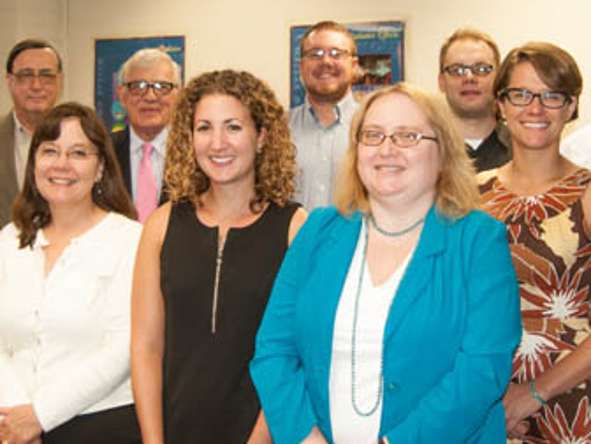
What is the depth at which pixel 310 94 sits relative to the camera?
11.7 ft

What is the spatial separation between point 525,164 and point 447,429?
84 cm

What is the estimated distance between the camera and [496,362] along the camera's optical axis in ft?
5.53

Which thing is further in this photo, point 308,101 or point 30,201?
point 308,101

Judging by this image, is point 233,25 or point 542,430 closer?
point 542,430

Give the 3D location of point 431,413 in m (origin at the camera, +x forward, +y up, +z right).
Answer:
(1.65, -0.38, 0.27)

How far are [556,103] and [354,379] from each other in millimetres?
931

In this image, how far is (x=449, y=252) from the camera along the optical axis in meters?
1.75

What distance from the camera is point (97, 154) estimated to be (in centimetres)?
240

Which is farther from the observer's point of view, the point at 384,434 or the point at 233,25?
the point at 233,25

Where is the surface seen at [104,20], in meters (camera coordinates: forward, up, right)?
(5.79, 1.40, -1.33)

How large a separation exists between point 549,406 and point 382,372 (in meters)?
0.56

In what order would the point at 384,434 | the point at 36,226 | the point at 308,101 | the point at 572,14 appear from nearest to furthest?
the point at 384,434
the point at 36,226
the point at 308,101
the point at 572,14

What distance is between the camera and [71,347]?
7.32 ft

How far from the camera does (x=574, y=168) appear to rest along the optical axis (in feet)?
7.14

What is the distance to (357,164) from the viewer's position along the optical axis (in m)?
1.88

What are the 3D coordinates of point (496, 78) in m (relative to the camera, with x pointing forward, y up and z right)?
(2.24, 0.39, 0.55)

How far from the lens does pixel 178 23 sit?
219 inches

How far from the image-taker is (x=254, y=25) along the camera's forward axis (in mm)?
5314

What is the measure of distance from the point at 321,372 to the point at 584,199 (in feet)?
2.73

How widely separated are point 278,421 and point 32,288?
88 cm

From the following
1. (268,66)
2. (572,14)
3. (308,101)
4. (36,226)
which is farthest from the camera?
(268,66)

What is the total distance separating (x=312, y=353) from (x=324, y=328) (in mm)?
63
